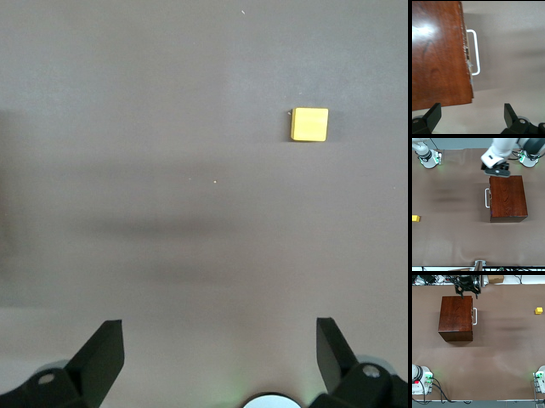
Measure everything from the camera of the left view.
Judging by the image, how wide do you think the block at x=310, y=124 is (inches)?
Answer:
2.3 in, roughly.
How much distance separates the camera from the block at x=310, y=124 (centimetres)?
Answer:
Approximately 51.4 cm.
